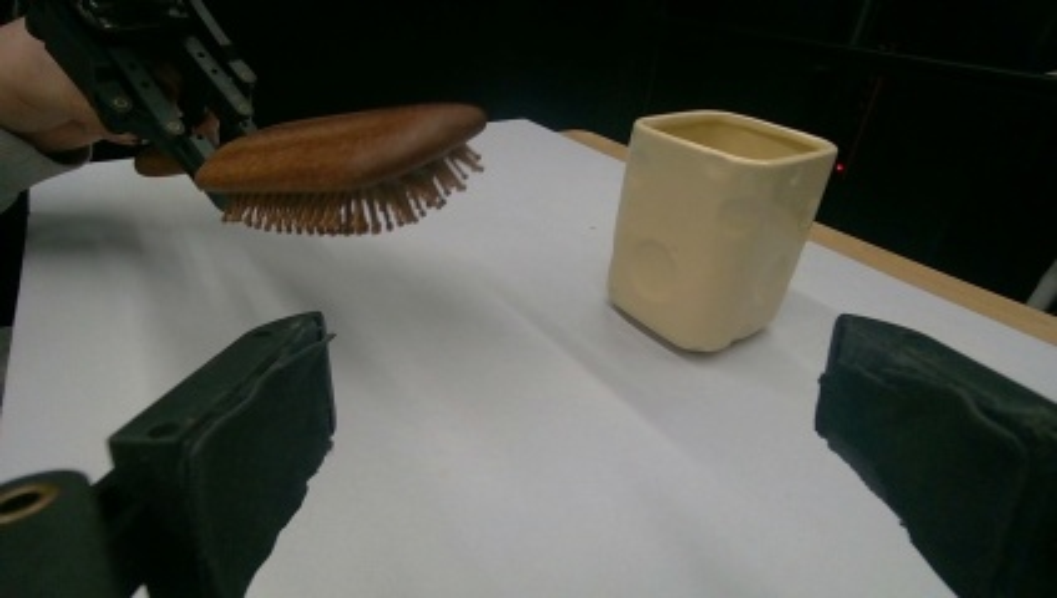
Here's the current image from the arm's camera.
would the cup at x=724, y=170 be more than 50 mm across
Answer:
yep
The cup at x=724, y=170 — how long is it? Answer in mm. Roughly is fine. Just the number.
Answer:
136
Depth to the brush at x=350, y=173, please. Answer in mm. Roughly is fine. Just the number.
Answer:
211
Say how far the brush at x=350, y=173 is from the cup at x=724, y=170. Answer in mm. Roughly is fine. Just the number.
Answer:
158
